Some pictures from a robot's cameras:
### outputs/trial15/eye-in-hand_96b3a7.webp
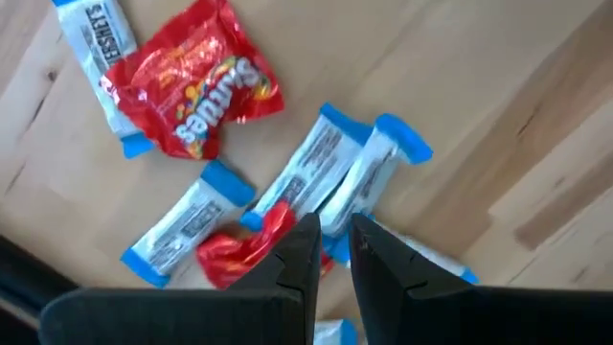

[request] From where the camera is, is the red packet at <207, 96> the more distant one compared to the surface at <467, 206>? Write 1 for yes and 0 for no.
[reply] 0
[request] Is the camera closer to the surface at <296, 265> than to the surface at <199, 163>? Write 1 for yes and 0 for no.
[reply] 1
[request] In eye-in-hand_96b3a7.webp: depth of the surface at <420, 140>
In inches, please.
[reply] The depth is 6.3 inches.
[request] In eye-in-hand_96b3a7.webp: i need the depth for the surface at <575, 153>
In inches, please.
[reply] Estimated at 7.1 inches.
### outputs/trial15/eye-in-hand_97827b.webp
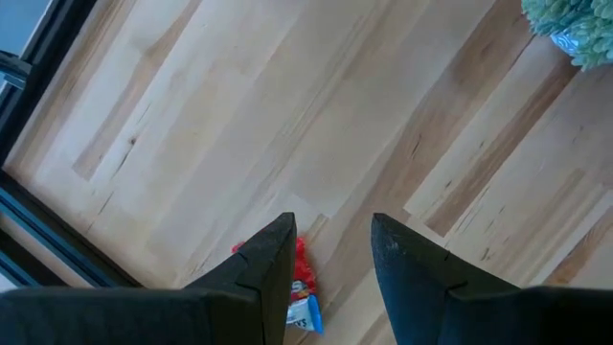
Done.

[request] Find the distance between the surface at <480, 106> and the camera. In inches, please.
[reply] Somewhere near 10.5 inches.
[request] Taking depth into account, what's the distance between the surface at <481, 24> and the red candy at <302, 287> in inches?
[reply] approx 10.9 inches
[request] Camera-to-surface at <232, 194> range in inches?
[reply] Approximately 11.8 inches.
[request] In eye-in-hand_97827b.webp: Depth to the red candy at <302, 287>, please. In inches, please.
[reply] It's roughly 10.9 inches from the lens.
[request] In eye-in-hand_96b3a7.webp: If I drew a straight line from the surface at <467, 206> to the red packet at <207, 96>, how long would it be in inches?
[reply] Roughly 6.6 inches in a straight line.
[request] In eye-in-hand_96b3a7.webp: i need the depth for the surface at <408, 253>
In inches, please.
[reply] Roughly 2.9 inches.
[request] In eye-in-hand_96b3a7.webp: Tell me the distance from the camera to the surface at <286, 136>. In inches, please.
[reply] The depth is 7.2 inches.
